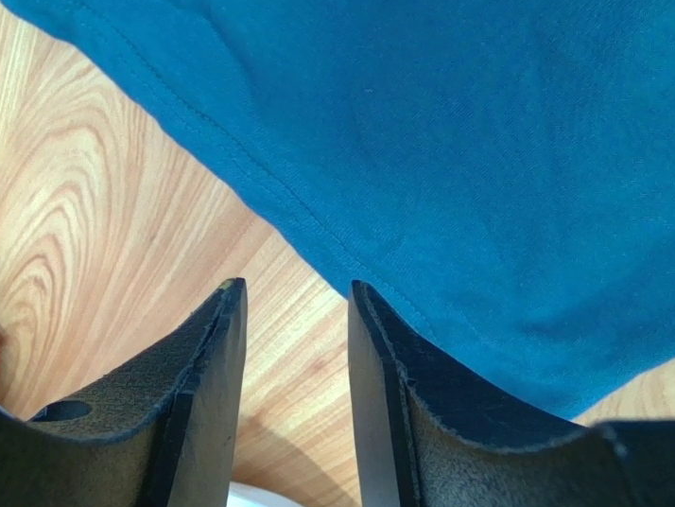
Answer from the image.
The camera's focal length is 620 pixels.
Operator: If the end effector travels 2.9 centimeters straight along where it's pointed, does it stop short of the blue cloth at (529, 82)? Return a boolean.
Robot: True
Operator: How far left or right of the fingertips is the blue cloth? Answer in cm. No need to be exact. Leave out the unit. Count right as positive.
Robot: 6
